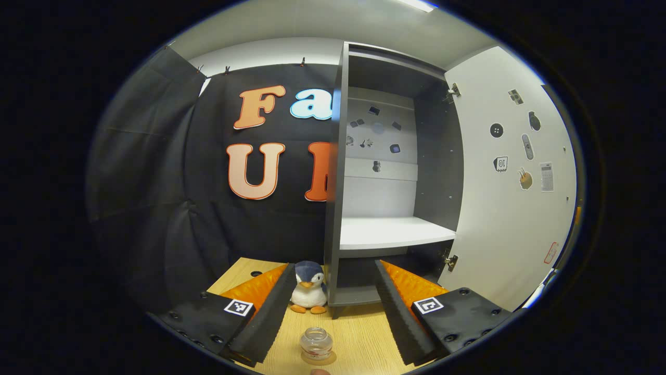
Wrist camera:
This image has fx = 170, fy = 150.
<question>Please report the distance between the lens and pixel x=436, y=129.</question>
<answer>20.3 inches</answer>
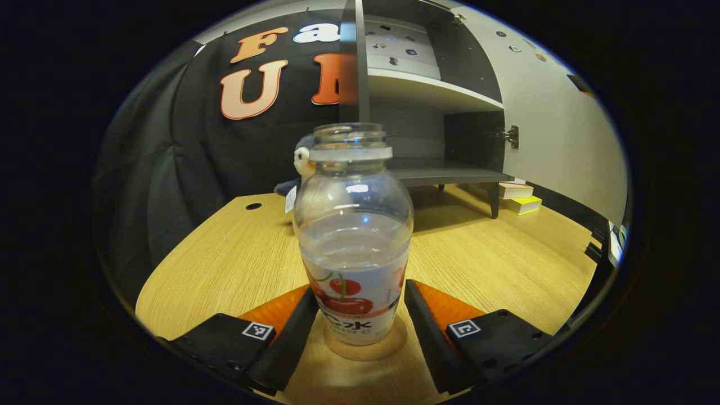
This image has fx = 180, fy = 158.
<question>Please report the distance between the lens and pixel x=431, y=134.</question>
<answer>20.7 inches</answer>
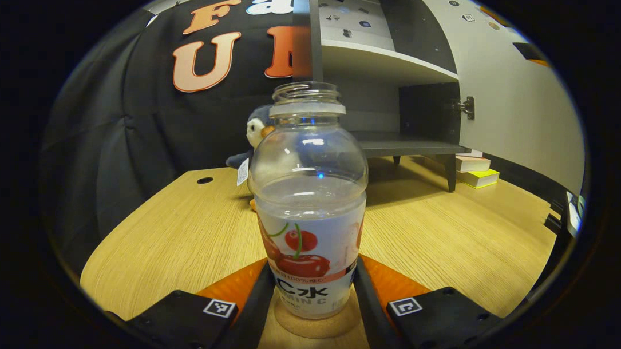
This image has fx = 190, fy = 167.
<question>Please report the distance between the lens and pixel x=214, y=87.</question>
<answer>22.5 inches</answer>
